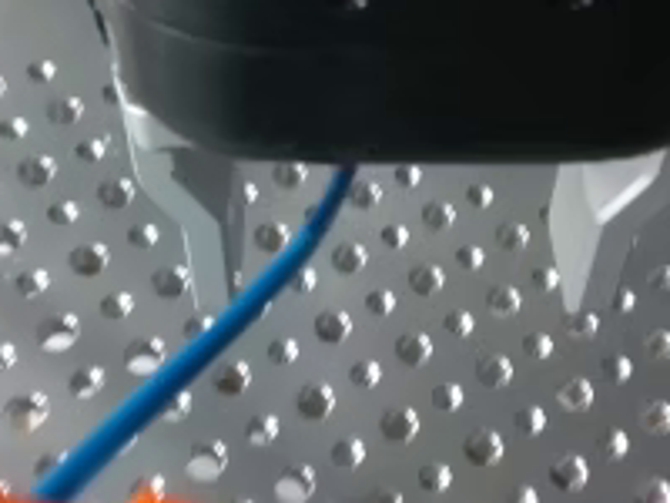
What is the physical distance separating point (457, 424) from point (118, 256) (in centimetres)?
8.7

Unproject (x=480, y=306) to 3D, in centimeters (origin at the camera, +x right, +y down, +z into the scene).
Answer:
(3.5, 1.3, 24.3)

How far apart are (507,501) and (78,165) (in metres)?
0.128

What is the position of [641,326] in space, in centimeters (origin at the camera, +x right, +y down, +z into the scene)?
(7.4, 1.8, 24.8)

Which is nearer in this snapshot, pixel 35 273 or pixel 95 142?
pixel 35 273

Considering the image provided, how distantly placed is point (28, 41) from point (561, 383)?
16.0 cm

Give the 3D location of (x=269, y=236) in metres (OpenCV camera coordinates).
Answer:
(-0.016, -0.004, 0.249)

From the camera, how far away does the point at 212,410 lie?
220mm

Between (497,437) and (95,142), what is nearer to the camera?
(497,437)

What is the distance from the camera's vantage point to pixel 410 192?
251 mm

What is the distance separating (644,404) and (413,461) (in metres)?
0.059

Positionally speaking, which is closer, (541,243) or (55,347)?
(55,347)

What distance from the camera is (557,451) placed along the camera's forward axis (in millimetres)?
232

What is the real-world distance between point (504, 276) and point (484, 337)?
17mm

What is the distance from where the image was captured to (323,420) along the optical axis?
0.730 feet

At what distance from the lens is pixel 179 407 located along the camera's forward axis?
0.220 m

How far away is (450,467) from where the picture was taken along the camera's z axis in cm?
22.5

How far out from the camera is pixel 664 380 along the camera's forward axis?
0.244 metres

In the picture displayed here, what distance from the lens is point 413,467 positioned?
8.78 inches

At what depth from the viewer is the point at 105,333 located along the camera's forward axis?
22.7 centimetres

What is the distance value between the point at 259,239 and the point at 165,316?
0.032 meters
